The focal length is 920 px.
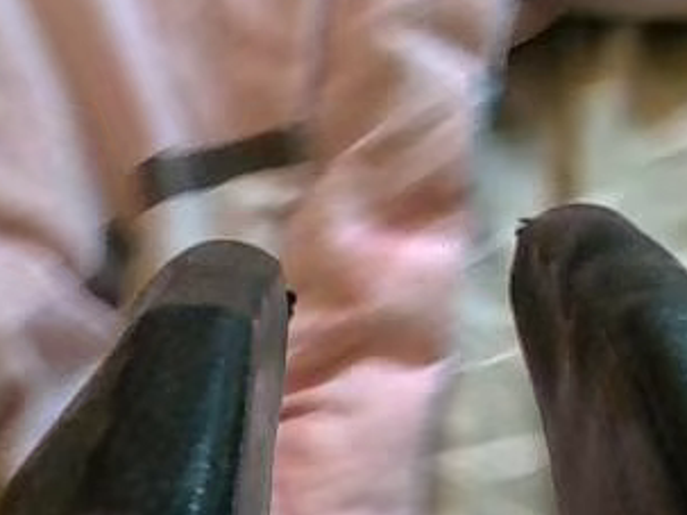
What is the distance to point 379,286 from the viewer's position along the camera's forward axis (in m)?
0.20

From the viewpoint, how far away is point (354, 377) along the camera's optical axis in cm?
19.6

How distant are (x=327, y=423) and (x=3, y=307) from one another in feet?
0.23

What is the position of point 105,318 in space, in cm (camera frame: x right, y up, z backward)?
(-5.2, -1.4, -19.8)

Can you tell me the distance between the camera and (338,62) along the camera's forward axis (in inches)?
8.58

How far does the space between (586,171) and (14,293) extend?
149mm

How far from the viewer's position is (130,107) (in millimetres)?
212

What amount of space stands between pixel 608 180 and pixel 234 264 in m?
0.18

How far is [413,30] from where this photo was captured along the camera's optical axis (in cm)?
22.3

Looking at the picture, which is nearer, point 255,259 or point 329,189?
point 255,259

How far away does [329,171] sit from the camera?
208mm

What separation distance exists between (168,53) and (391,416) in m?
0.10

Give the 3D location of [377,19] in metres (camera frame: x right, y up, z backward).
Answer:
(0.008, 0.055, -0.218)

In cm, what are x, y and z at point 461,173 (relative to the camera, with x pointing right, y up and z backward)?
(2.9, 2.0, -22.4)

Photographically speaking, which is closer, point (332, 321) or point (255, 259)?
point (255, 259)

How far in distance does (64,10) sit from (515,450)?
0.464 ft

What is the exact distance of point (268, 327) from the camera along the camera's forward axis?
0.269 feet

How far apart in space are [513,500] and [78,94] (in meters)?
0.13

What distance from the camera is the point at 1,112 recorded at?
0.659ft

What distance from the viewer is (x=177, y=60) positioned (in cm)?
21.6
